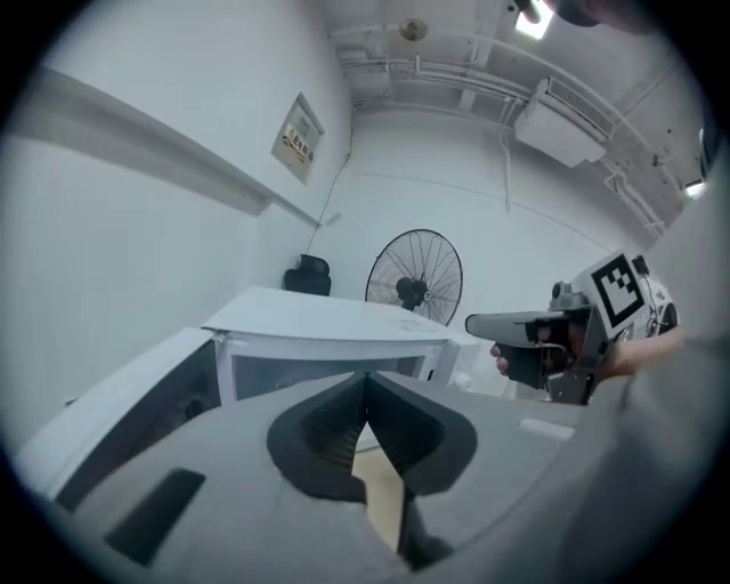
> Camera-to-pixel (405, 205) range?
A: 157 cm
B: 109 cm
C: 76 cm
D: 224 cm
A
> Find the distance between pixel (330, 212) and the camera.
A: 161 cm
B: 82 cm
A
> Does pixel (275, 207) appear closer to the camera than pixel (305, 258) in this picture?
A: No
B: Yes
B
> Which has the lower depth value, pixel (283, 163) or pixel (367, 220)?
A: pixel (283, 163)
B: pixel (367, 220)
A
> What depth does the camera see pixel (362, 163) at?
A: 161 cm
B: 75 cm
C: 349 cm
A
